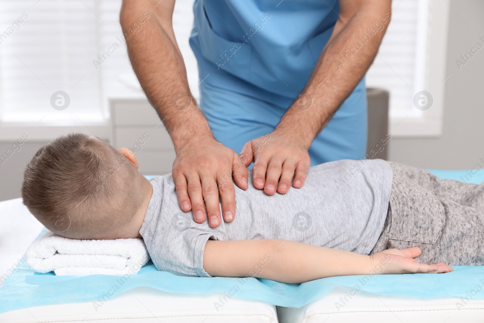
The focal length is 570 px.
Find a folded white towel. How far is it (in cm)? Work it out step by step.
Position in the image: (86, 256)
Edge pixels: (25, 254), (148, 257)
Size in pixels = √((148 - 25)² + (257 - 254)²) = 123 px
Physical size ≈ 19.3 cm
Distance from the camera = focal length × physical size / size in pixels = 570 × 19.3 / 123 = 89.4 cm
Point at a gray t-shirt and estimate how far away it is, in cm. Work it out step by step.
Position in the image: (277, 215)
Edge pixels: (143, 237), (389, 196)
Size in pixels = √((389 - 143)² + (237 - 196)²) = 249 px
Physical size ≈ 40.8 cm
Distance from the camera = focal length × physical size / size in pixels = 570 × 40.8 / 249 = 93.4 cm
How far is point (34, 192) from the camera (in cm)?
87.4
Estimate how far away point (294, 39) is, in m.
1.17
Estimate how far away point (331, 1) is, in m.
1.17
